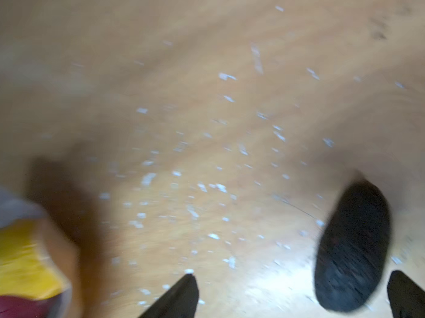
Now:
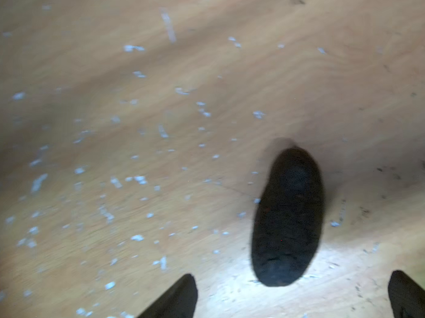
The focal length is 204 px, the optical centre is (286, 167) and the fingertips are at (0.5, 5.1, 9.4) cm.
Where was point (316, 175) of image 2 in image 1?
[385, 213]
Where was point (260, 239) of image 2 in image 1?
[326, 266]
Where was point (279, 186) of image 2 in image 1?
[346, 217]
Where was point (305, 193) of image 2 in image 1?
[372, 230]
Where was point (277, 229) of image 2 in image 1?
[343, 260]
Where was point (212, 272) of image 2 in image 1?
[272, 280]
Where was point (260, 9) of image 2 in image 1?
[340, 43]
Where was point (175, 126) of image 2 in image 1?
[254, 146]
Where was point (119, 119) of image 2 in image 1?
[210, 135]
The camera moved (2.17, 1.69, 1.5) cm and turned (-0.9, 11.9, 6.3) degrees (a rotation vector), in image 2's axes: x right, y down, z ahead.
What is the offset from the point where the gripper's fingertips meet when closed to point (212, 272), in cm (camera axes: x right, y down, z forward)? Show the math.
Match in image 1: (272, 280)
Lens distortion: small
Corrected for the turn = (272, 280) rotated by (0.9, -11.9, -6.3) degrees = (241, 282)
Shift in x = 241 − 212 = 29 px
Pixels from centre = 241 − 286 = -45 px
Depth = (focal length × move right − pixels from centre × move ahead) / shift = (204 × 2.17 − (-45) × 1.5) / 29 = (442.68 − (-67.5)) / 29 = 510.18 / 29 = 17.6 cm
Right of the camera ≈ -6.4 cm
Down from the camera ≈ 8.5 cm
Offset = (right, down, depth) − fingertips = (-6.4, 8.5, 17.6) − (0.5, 5.1, 9.4) = (-6.9, 3.4, 8.2) cm
Is that point where the fingertips would close? no
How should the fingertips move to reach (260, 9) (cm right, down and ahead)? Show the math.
Match in image 1: (340, 43)
Lens distortion: small
Corrected for the turn = (340, 43) rotated by (0.9, -11.9, -6.3) degrees = (283, 39)
Shift in y = 39 − 9 = 30 px
Pixels from centre = 39 − 167 = -128 px
Depth = (focal length × move down − pixels from centre × move ahead) / shift = (204 × 1.69 − (-128) × 1.5) / 30 = (344.76 − (-192)) / 30 = 536.76 / 30 = 17.9 cm
Right of the camera ≈ -2.3 cm
Down from the camera ≈ -13.0 cm
Offset = (right, down, depth) − fingertips = (-2.3, -13.0, 17.9) − (0.5, 5.1, 9.4) = (-2.8, -18.1, 8.5) cm
Is that point where the fingertips would close? no
